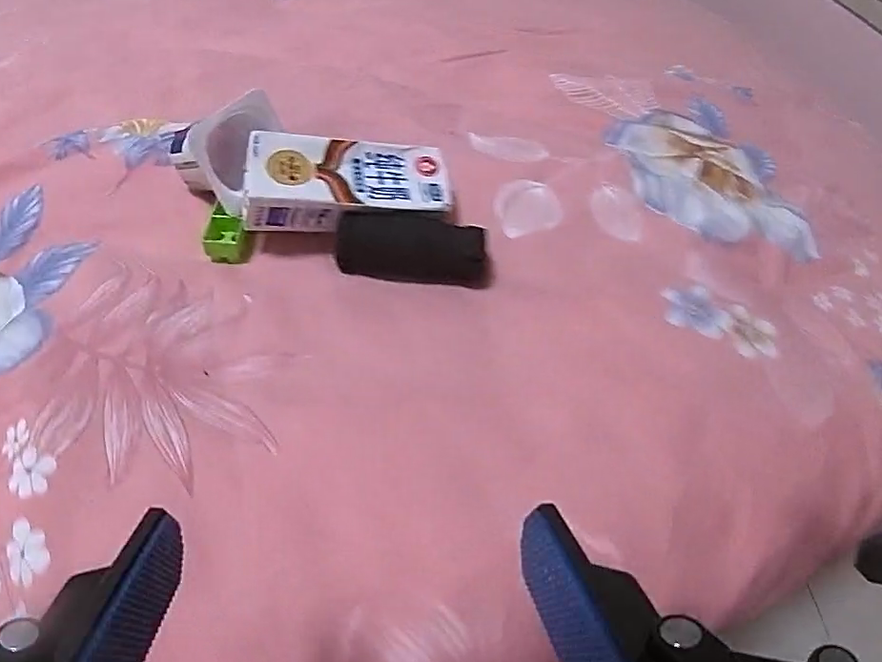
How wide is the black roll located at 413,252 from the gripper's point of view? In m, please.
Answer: 0.041 m
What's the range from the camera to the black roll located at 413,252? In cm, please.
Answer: 32.0 cm
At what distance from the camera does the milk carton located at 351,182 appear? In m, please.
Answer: 0.326 m
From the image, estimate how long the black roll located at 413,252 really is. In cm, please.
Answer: 8.6 cm
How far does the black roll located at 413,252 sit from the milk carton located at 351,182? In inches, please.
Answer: 2.2 in
